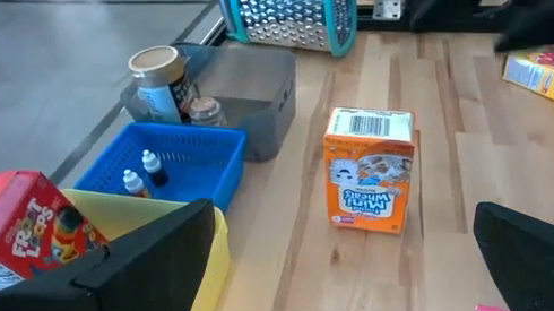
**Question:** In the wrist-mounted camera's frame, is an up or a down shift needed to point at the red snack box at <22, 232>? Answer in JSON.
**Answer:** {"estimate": "down"}

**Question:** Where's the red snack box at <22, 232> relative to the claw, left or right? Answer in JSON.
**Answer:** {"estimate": "left"}

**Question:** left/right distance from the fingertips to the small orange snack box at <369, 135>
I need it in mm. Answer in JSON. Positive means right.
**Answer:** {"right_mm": 33}

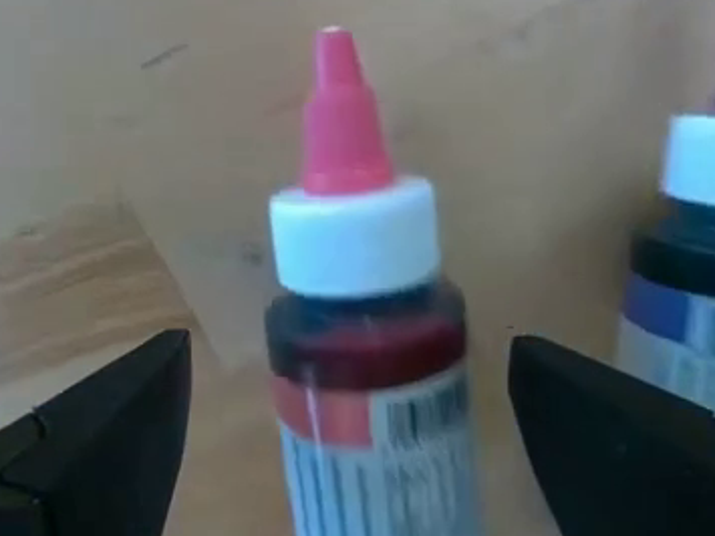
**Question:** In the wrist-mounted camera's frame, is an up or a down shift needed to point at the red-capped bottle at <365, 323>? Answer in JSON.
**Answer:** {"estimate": "up"}

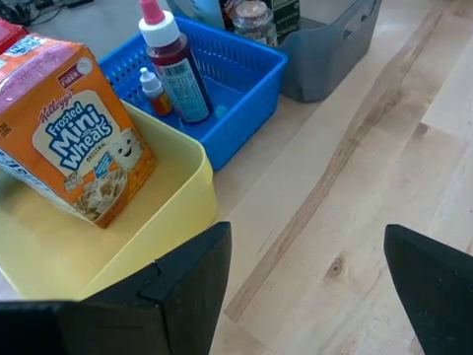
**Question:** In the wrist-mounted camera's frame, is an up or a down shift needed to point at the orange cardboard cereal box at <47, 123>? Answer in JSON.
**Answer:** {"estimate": "up"}

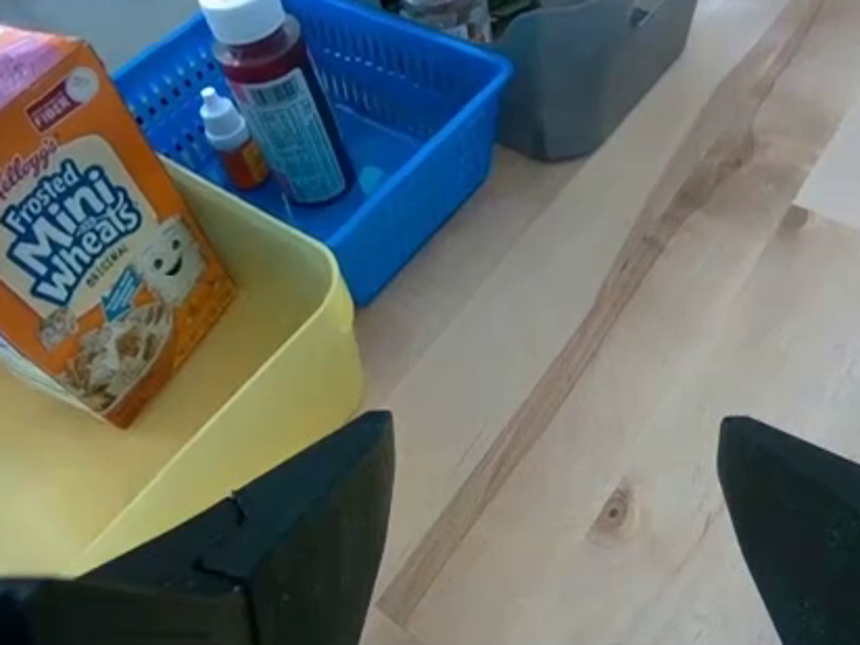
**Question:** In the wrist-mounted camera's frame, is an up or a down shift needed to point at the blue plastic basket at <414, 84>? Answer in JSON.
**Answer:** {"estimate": "up"}

